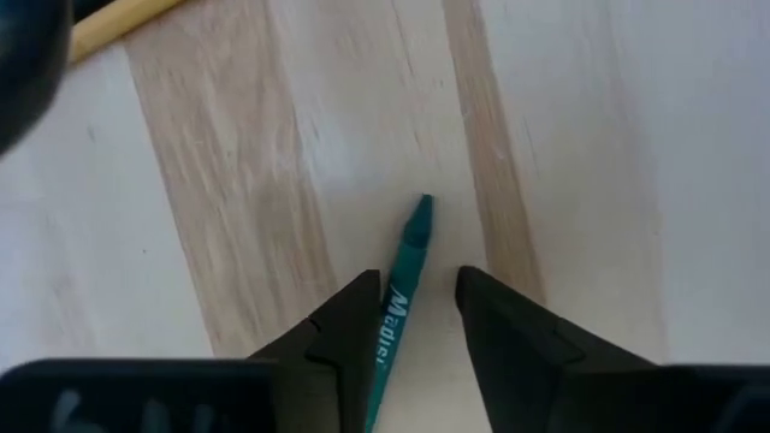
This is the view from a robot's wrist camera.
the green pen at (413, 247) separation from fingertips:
2.4 cm
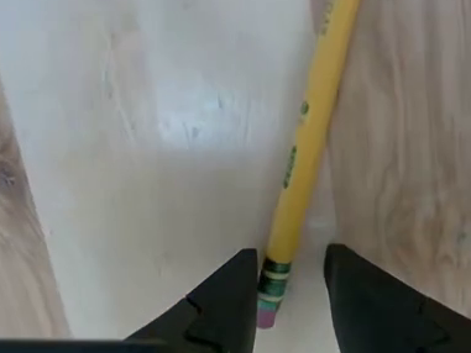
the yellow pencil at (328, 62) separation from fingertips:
5.4 cm
